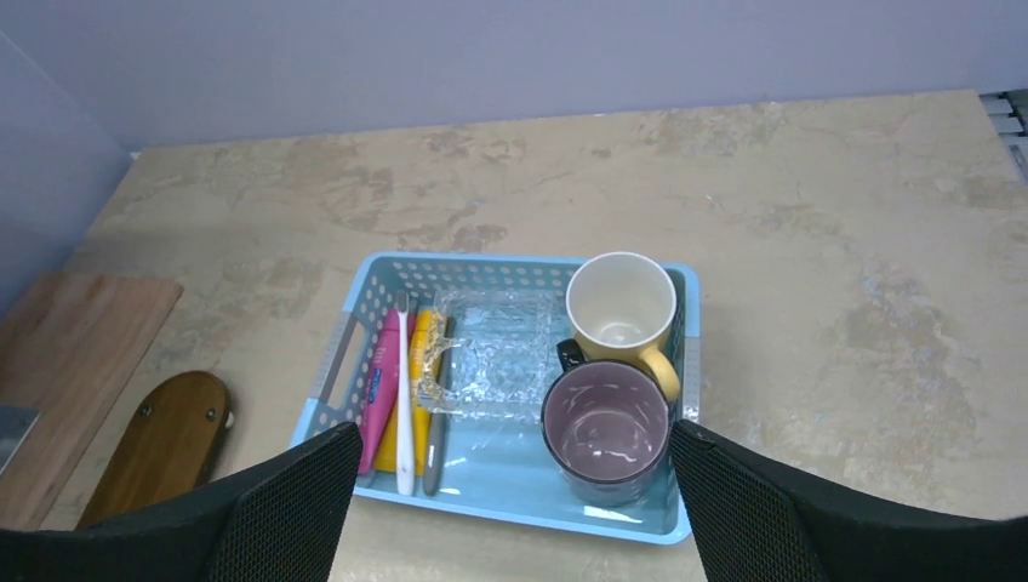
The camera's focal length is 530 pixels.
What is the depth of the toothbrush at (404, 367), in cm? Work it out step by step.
Physical size ~ 17.6 cm
Endpoints: (404, 292), (404, 495)
Apparent size = 495 - 292 = 203 px
Distance = focal length * physical size / apparent size = 530 * 17.6 / 203 = 46.0 cm
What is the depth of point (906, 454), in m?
0.395
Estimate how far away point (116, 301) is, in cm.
62.2
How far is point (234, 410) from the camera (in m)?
0.526
